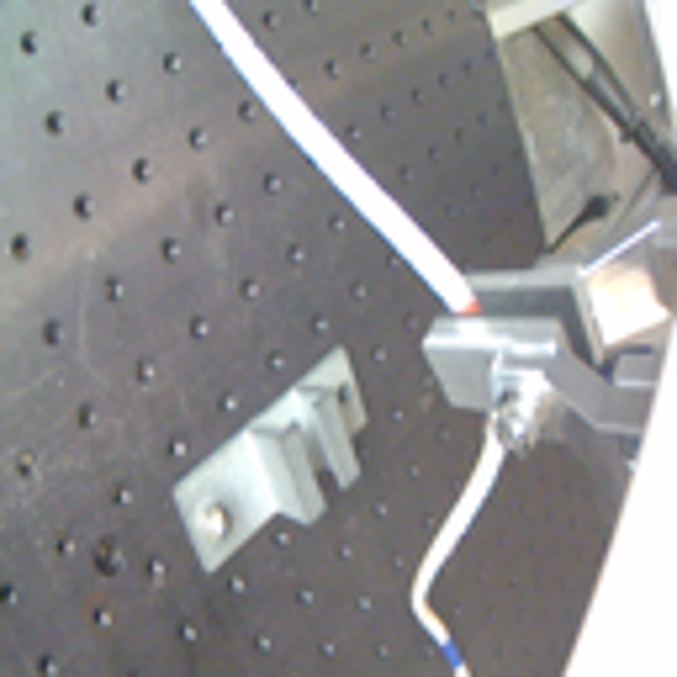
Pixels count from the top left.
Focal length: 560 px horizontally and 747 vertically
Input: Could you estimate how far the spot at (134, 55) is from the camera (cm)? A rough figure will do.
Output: 17
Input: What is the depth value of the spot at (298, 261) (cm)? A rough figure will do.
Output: 21
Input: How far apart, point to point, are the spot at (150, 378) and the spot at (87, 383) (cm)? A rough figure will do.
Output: 2
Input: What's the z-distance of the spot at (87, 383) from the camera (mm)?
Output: 166
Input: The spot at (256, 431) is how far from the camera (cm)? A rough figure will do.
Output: 20
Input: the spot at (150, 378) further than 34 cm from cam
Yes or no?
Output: No
